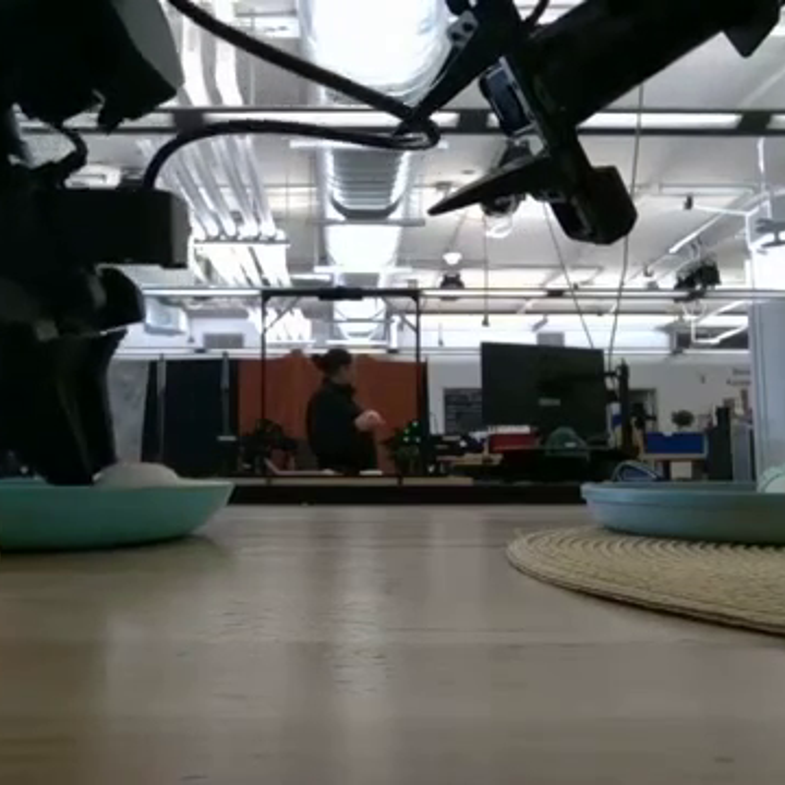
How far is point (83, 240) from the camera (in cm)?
29.1
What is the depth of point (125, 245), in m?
0.292
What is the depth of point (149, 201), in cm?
29.0
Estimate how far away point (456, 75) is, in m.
0.381
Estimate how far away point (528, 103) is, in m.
0.407
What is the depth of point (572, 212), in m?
0.456
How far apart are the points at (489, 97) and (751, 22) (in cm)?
15.3
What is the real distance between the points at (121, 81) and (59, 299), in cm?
9.6
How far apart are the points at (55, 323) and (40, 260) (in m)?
0.026
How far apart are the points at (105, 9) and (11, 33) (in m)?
0.038
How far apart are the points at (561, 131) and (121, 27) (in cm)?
24.8
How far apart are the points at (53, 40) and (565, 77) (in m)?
0.259
